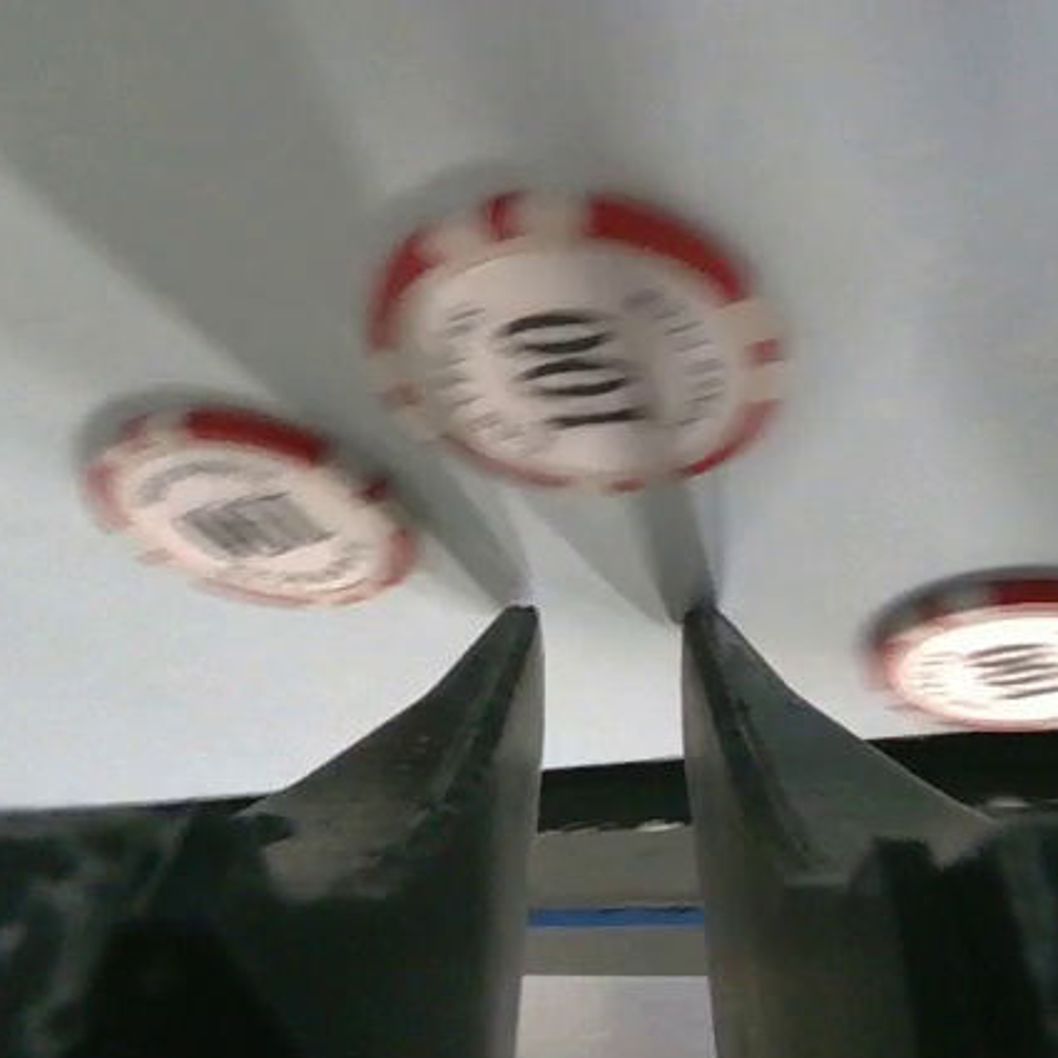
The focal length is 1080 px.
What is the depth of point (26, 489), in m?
0.139
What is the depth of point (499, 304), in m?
0.100
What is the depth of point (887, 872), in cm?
3.3
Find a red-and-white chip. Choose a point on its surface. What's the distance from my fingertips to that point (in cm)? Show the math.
Where the fingertips would meet: pixel (608, 628), depth ~ 14.9 cm
Red-and-white chip: pixel (571, 324), depth ~ 10.1 cm
Forward = object depth - fingertip depth = 10.1 - 14.9 = -4.8 cm
Right of the fingertips ~ -0.3 cm
Down from the fingertips ~ -3.4 cm
Total distance = sqrt(forward**2 + right**2 + down**2) = sqrt((-4.8)**2 + (-0.3)**2 + (-3.4)**2) = 5.9 cm
